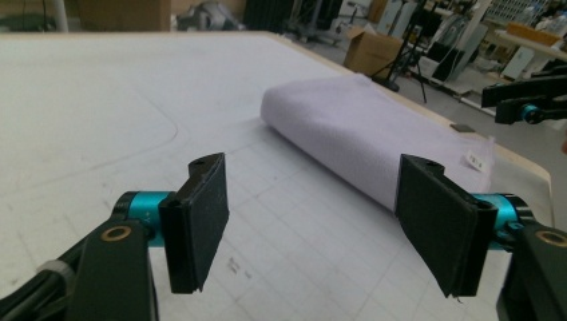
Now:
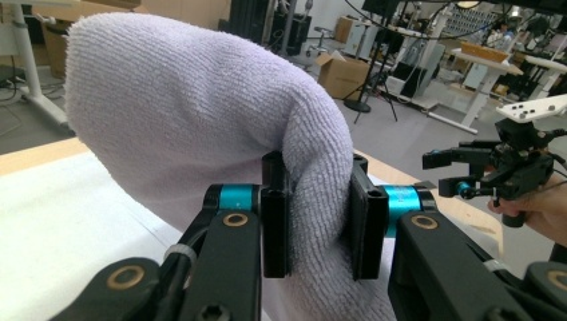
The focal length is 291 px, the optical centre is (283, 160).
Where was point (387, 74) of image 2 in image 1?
[420, 54]
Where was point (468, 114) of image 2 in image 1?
hidden
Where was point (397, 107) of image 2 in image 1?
[428, 90]
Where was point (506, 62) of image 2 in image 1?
[556, 47]
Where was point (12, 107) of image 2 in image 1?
hidden
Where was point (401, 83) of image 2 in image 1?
[435, 65]
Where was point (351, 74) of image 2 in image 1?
[381, 50]
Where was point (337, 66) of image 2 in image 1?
[368, 40]
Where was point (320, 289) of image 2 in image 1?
out of view
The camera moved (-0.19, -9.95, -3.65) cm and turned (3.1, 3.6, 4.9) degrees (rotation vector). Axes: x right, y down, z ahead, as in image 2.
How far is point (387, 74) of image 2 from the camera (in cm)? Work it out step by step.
Same point in image 1: (420, 54)
Lens distortion: small
Corrected for the turn = (420, 54) rotated by (-3.1, -3.6, -4.9) degrees = (388, 64)
Shift in y = 64 - 74 = -10 px
Pixels from centre = 64 - 160 = -96 px
Depth = (focal length * move down - pixels from centre * move ahead) / shift = (291 * (-9.95) - (-96) * (-3.65)) / (-10) = (-2895.45 - 350.4) / (-10) = -3245.85 / (-10) = 324.6 cm
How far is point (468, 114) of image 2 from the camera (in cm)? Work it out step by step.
Same point in image 1: hidden, so can't triangulate
Depth ≈ 296.0 cm
